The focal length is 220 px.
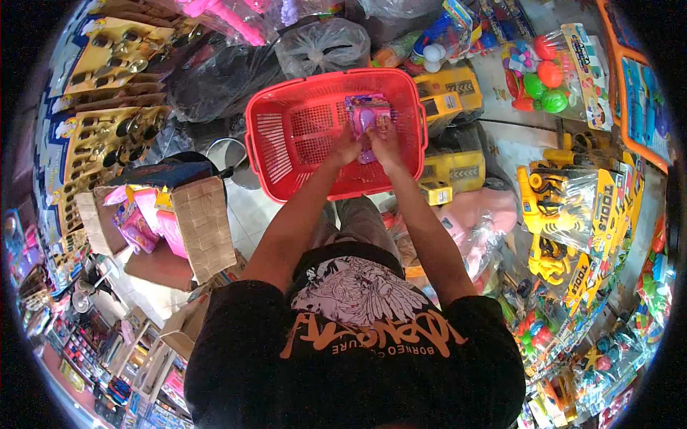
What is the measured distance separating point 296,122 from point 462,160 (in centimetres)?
76.8

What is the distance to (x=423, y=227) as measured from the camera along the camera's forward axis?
0.40 m

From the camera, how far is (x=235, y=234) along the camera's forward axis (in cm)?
149.1

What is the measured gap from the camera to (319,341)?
20.6 centimetres

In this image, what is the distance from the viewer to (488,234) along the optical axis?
701 mm

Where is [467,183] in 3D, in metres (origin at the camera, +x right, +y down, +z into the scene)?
(0.605, -0.158, 0.958)

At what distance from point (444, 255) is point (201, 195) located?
53.6 centimetres

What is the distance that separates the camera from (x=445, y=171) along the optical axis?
3.121 feet

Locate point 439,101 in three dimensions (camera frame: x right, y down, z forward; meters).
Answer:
(0.357, -0.429, 0.696)

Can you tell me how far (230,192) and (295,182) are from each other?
949 millimetres

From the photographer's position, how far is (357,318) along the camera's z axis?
0.29 m

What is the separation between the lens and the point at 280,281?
13.17 inches

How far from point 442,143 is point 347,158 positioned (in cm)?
68.6

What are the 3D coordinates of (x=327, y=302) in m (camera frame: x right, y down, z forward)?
(-0.027, 0.134, 0.321)

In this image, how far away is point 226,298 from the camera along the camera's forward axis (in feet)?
0.84

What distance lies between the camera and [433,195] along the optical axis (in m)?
0.92
